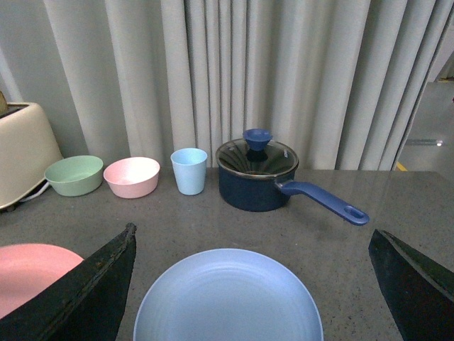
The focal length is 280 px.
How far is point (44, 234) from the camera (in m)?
0.502
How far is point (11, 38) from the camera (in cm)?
57.9
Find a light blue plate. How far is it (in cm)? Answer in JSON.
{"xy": [228, 298], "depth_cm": 38.5}
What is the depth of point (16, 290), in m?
0.382
